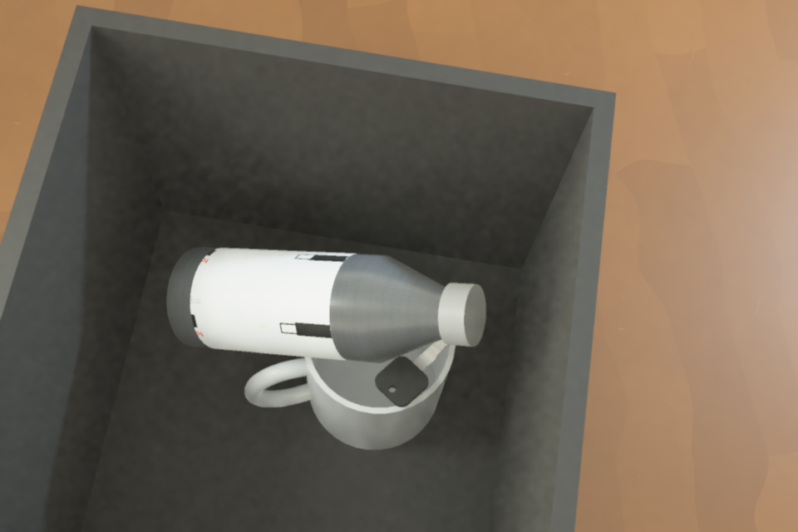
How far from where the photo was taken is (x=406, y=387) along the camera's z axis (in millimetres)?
557

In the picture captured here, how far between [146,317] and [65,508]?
0.137 metres

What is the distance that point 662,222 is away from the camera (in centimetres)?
72.1

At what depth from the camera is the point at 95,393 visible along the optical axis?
0.609 metres

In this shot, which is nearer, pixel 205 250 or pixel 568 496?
pixel 568 496

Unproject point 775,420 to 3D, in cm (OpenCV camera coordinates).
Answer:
(24.0, 9.9, 67.6)

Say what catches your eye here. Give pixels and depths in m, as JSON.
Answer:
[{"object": "key", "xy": [407, 376], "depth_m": 0.561}]

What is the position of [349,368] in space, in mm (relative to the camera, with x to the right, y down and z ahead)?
(-31, 65, 666)

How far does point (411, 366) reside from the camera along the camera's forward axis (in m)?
0.563

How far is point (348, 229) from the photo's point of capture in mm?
682

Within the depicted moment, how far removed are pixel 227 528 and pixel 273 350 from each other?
151 mm

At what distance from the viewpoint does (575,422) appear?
1.454 feet

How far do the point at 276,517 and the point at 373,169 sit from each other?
21.7 cm

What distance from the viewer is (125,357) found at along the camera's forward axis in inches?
26.12

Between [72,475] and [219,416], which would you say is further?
[219,416]

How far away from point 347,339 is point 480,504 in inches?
7.41

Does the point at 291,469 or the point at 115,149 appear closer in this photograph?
the point at 115,149

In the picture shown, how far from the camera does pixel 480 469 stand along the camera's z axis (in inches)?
25.66
